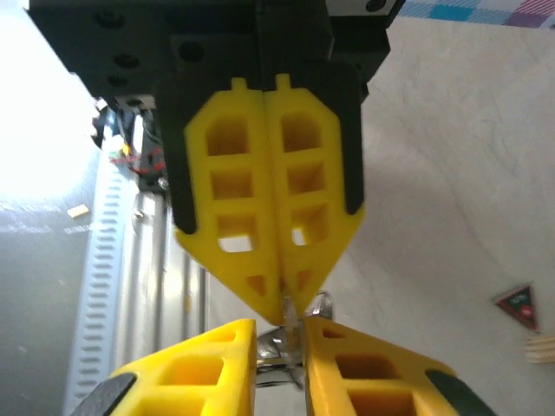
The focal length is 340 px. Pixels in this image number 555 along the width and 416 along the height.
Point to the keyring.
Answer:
[300, 346]

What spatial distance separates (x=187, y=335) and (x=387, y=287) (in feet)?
0.81

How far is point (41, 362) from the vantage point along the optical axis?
347 millimetres

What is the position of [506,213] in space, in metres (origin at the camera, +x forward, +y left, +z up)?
(0.495, -0.341, -0.006)

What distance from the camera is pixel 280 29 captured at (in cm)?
8.3

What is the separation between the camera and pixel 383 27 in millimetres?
113

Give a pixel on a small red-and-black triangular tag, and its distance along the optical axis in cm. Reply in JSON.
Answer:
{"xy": [518, 305], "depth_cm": 43.8}

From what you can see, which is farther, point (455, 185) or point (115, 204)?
point (455, 185)

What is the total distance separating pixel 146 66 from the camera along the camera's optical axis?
0.10m

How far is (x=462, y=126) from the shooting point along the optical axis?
544 mm

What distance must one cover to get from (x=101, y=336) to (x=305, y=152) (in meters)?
0.37

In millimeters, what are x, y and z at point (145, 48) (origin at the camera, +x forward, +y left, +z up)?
(90, 34, 43)

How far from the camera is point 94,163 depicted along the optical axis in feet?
1.42

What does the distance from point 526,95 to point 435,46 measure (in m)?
0.18

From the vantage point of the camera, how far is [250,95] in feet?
0.27

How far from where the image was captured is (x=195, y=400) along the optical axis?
2.31 inches

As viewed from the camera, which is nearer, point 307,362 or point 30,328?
point 307,362

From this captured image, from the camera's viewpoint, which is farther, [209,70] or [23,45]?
[23,45]

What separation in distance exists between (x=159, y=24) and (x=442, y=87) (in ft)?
1.96
